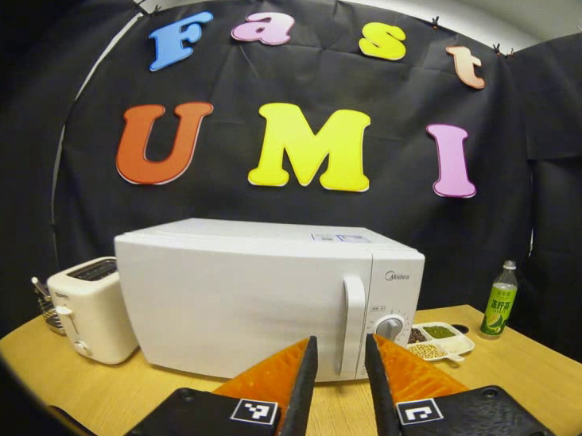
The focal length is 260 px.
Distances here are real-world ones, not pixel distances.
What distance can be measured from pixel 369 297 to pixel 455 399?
0.239 m

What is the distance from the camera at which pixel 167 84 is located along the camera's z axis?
64.7 cm

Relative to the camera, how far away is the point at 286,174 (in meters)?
0.686

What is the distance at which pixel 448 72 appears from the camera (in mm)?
678

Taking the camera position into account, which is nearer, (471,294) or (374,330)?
(374,330)

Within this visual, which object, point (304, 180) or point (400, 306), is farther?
point (304, 180)

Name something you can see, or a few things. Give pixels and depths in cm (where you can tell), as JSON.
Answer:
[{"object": "boxy cream toaster", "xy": [87, 309]}, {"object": "curved bar handle", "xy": [354, 318], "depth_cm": 26.1}, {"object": "pale wood-grain tabletop", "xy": [538, 383]}, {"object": "round dial", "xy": [389, 327], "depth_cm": 28.1}, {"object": "slim green-labelled bottle", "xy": [498, 310], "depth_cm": 35.5}]

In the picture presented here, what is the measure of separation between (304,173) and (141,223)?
499 millimetres

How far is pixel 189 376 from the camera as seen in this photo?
29.5 cm

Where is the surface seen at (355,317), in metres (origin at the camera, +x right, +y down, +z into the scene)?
(0.068, 0.128, 0.260)

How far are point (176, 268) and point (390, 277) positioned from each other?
255 millimetres

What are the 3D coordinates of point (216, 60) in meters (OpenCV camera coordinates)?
(-0.277, -0.579, 0.659)

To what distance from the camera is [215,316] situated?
278 millimetres

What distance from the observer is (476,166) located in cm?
68.2

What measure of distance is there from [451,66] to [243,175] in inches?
35.92

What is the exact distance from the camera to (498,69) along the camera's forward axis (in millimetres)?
679

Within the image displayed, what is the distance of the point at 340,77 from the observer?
68.4 cm

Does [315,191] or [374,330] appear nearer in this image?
[374,330]
